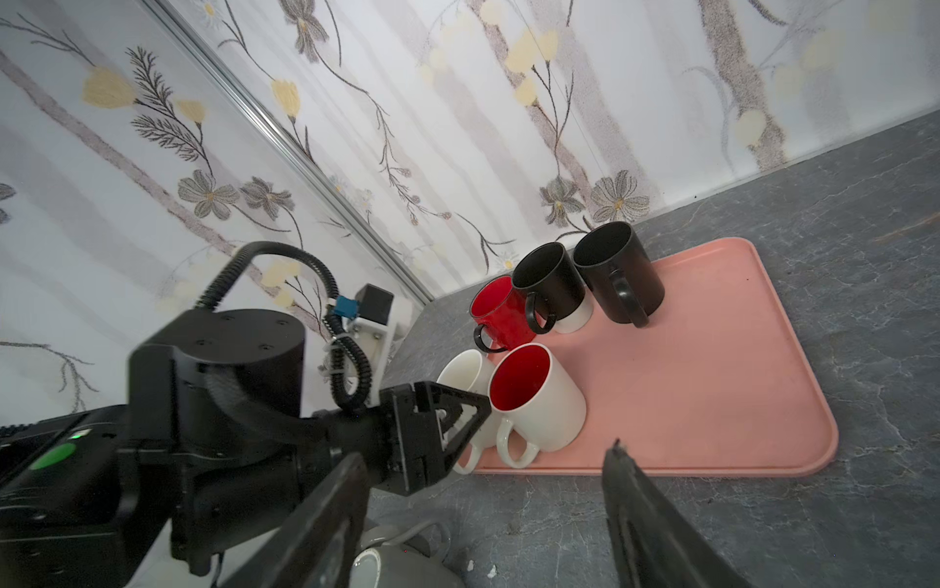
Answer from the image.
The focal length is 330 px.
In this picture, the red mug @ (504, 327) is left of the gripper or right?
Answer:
Looks like right.
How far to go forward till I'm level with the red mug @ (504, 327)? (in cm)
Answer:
Around 35.9 cm forward.
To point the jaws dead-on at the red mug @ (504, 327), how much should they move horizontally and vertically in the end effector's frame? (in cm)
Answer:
Aligning the claw with the red mug @ (504, 327) in the gripper's own frame takes 3.8 cm to the right and 19.6 cm down.
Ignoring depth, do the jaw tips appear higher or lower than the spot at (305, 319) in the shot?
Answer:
The jaw tips are lower in the shot.
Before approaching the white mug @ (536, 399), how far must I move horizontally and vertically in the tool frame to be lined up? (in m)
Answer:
The sideways and vertical offset from the gripper's axis to the white mug @ (536, 399) is 0.056 m to the right and 0.156 m down.
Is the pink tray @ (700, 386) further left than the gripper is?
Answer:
No.
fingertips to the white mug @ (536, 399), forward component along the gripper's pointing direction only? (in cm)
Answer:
18.2 cm.
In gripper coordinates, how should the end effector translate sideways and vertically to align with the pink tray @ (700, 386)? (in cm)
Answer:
Move 20.9 cm to the right and 13.7 cm down.
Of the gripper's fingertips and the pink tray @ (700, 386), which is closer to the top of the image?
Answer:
The pink tray @ (700, 386) is nearer the top of the image than the gripper's fingertips.
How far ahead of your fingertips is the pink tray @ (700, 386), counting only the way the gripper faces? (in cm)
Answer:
17.6 cm in the pointing direction.
